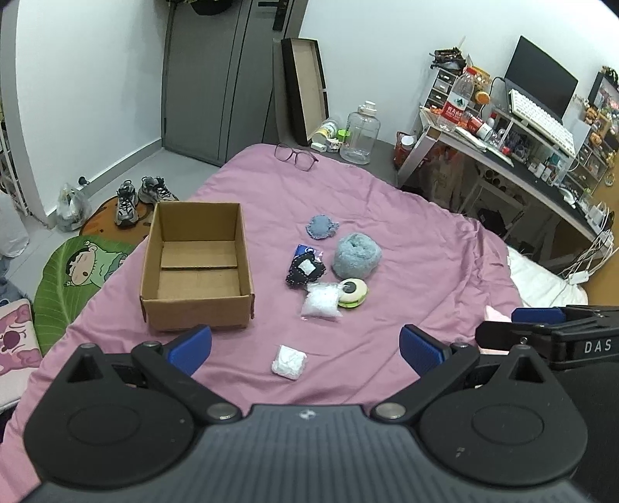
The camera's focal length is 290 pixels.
in the image, relative to the grey fluffy plush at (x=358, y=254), is the cardboard box at (x=196, y=276) left or right?
(A) right (B) left
B
Quick check: is the grey fluffy plush too wide for fingers that open to 10 cm?
(A) Yes (B) No
B
